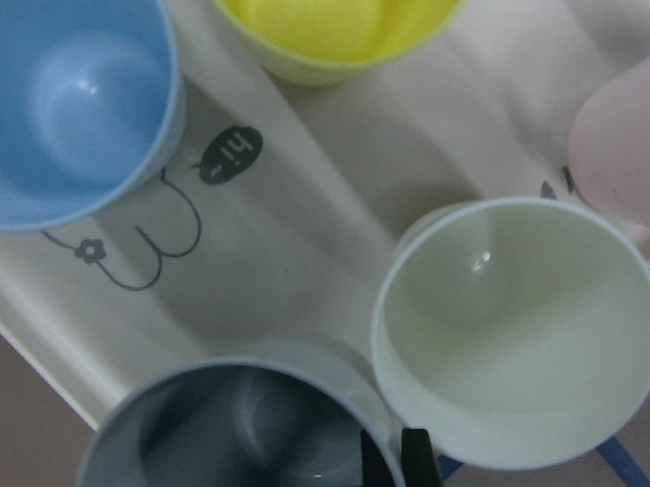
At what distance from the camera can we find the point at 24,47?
0.195 metres

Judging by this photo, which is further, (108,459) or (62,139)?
(62,139)

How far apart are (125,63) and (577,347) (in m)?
0.187

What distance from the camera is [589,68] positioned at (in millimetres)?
218

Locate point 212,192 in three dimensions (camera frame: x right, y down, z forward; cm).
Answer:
(-4.3, -2.0, 21.6)

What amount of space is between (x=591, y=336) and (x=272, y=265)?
0.117 metres

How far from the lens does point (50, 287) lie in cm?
21.5

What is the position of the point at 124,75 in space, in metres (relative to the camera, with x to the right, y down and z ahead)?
(-0.072, -0.061, 0.209)

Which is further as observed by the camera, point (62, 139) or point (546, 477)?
point (546, 477)

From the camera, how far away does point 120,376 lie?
0.716 ft

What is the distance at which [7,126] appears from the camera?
19.1 centimetres

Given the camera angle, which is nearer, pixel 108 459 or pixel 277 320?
pixel 108 459

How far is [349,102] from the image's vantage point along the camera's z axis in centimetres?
21.7

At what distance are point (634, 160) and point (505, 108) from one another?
0.055 m

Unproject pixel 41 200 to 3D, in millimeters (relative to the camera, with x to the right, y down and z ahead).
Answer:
(-83, -13, 170)

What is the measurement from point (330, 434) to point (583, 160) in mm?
142

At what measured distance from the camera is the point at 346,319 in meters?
0.222

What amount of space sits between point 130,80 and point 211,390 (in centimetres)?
11.5

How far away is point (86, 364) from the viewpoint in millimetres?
217

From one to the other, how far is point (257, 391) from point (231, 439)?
0.021m

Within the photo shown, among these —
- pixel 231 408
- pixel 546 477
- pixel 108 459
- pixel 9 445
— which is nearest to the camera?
pixel 108 459

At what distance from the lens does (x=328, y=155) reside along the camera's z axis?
0.714ft

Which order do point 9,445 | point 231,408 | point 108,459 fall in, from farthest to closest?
1. point 9,445
2. point 231,408
3. point 108,459
